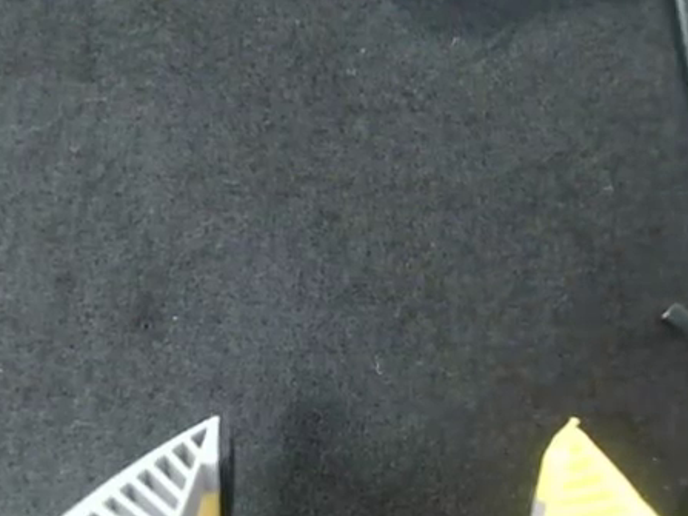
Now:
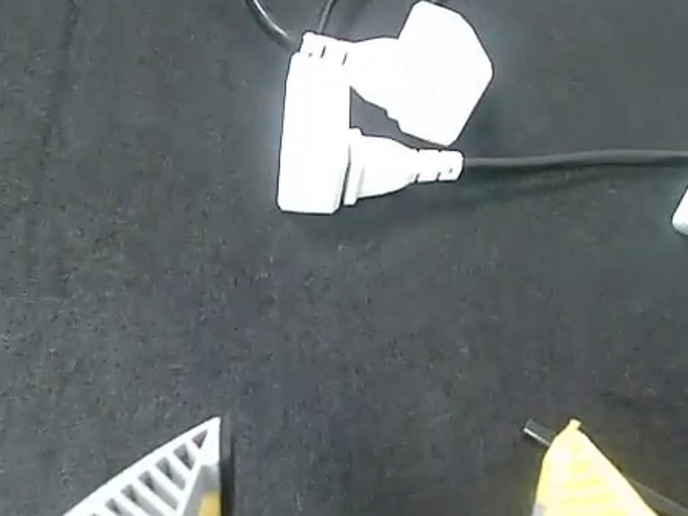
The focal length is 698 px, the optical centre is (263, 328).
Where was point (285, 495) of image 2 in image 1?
[361, 354]
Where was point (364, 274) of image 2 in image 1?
[483, 79]
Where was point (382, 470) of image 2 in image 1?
[486, 333]
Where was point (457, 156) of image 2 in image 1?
out of view
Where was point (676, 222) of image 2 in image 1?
out of view
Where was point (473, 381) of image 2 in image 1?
[615, 229]
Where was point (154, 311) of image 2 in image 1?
[206, 110]
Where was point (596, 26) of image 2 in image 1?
out of view
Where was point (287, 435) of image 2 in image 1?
[368, 280]
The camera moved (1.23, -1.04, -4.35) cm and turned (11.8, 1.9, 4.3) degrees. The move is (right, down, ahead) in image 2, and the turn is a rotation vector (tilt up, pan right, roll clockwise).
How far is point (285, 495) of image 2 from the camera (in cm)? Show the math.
Same point in image 1: (361, 354)
Lens distortion: small
Without the rotation = (361, 354) rotated by (-11.8, -1.9, -4.3) degrees = (347, 494)
Shift in x = 347 - 285 = 62 px
Pixels from centre = 347 - 263 = 84 px
Depth = (focal length × move right - pixels from centre × move ahead) / shift = (698 × 1.23 - 84 × (-4.35)) / 62 = (858.54 - (-365.4)) / 62 = 1223.94 / 62 = 19.7 cm
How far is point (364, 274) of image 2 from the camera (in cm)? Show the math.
Same point in image 1: (483, 79)
Lens distortion: small
Without the rotation = (483, 79) rotated by (-11.8, -1.9, -4.3) degrees = (434, 220)
Shift in x = 434 - 364 = 70 px
Pixels from centre = 434 - 263 = 171 px
Depth = (focal length × move right - pixels from centre × move ahead) / shift = (698 × 1.23 - 171 × (-4.35)) / 70 = (858.54 - (-743.85)) / 70 = 1602.39 / 70 = 22.9 cm
